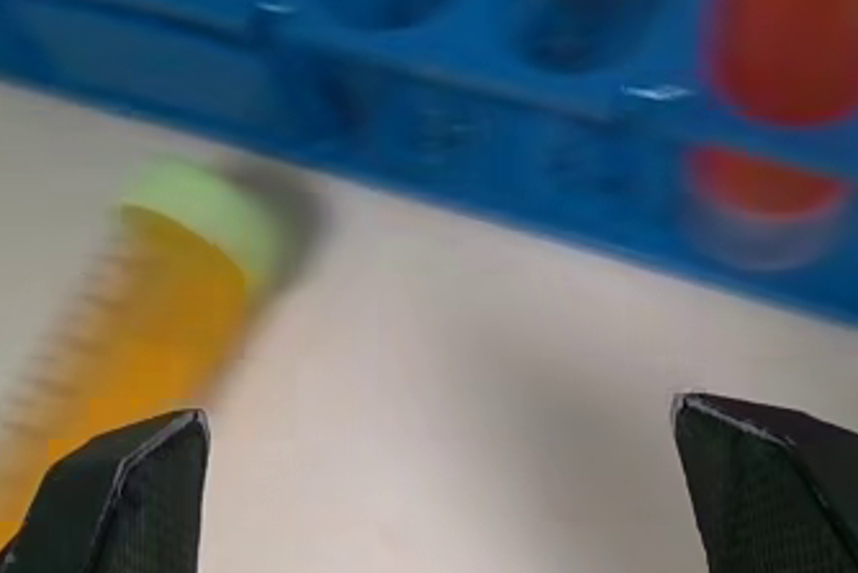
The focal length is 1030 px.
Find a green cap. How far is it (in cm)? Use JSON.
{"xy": [175, 191], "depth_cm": 19.9}
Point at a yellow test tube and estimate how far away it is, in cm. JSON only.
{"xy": [152, 332], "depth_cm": 19.1}
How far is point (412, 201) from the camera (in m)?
0.216
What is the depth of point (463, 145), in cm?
21.2
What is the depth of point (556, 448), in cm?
18.9
